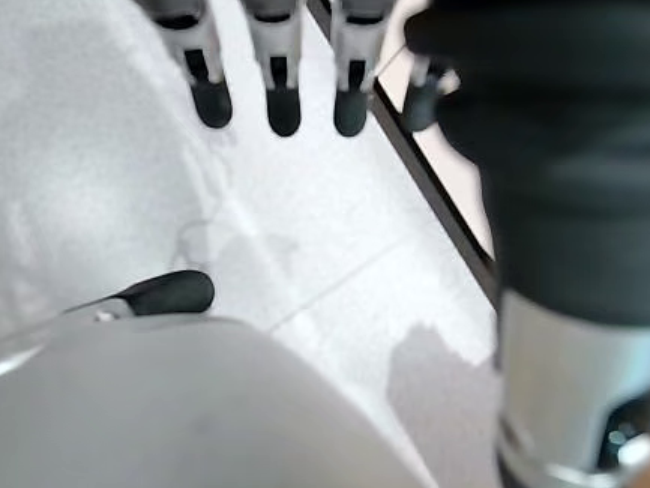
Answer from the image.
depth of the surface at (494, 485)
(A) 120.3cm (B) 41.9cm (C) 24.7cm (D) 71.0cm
(D) 71.0cm

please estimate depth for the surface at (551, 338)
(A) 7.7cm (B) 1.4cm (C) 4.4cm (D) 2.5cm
(A) 7.7cm

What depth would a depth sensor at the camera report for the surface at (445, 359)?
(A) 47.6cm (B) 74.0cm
(B) 74.0cm

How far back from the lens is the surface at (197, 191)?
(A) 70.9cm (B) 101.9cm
(A) 70.9cm

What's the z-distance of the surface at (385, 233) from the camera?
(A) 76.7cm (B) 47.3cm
(A) 76.7cm

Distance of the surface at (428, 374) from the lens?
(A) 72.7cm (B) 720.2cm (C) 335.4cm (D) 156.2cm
(A) 72.7cm

